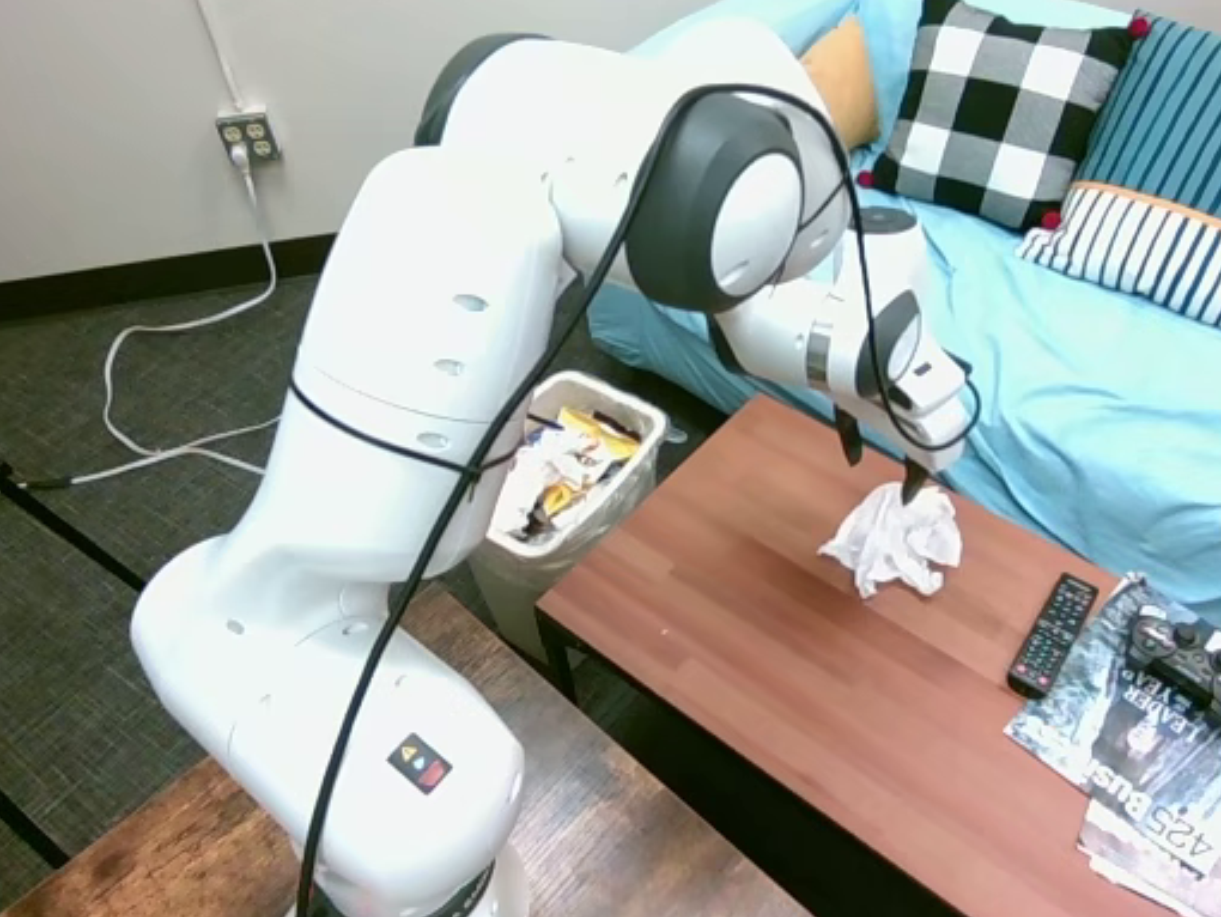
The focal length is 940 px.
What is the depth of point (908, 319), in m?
0.809
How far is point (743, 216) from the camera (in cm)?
43.3
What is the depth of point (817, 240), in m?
0.611
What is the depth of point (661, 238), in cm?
43.1
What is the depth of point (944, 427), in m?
0.909
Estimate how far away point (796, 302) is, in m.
0.823
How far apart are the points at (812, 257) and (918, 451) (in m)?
0.382
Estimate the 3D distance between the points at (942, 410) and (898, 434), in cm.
6.7
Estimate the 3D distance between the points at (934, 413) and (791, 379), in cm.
16.1
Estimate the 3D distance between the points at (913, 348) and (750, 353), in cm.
14.6
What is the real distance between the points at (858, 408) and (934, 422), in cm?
11.8
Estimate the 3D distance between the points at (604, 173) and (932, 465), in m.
0.595
